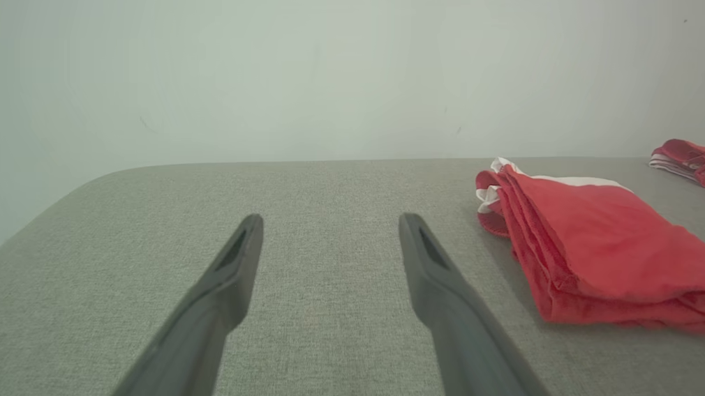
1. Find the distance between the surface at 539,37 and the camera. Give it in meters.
0.629 meters
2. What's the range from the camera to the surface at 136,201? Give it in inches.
14.9 inches
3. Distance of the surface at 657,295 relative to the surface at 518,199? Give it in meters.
0.108 meters
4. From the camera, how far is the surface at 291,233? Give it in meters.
0.318 meters
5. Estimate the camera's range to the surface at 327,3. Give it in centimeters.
57.0 centimeters
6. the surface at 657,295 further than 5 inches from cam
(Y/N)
Y
